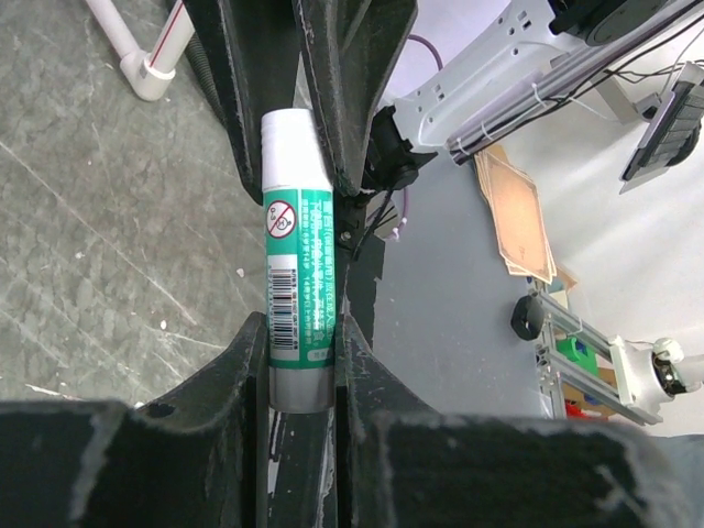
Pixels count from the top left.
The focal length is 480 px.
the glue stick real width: 0.018 m
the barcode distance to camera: 0.124 m
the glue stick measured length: 0.079 m
